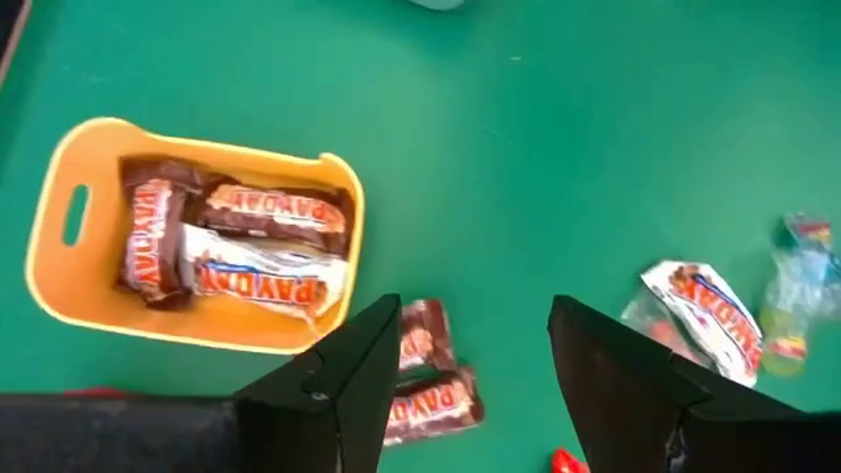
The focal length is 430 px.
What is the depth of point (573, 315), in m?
0.089
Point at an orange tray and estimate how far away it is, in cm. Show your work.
Location: (71, 271)
Edge pixels: (178, 342), (211, 144)
Size in the image = √((211 − 178)² + (342 − 144)²) = 201 px
Physical size ≈ 10.8 cm
Distance from the camera = focal length × physical size ÷ size in the image = 430 × 10.8 ÷ 201 = 23.1 cm
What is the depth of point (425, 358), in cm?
25.6
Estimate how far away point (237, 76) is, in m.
0.279
